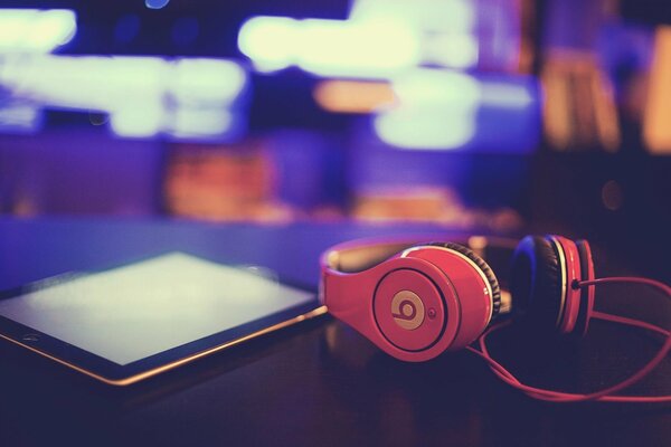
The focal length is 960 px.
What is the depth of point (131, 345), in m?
0.732
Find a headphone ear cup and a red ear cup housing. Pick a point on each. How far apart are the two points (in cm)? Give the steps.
Headphone ear cup: pixel (537, 284), depth ≈ 77.5 cm
Red ear cup housing: pixel (464, 286), depth ≈ 72.6 cm
Offset in the image plane ≈ 6.5 cm
Depth offset = 77.5 − 72.6 = 4.9 cm
Distance = √(offset in the image plane² + depth offset²) = √(6.5² + 4.9²) = 8.1 cm
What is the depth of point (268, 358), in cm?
75.8
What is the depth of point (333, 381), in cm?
72.8
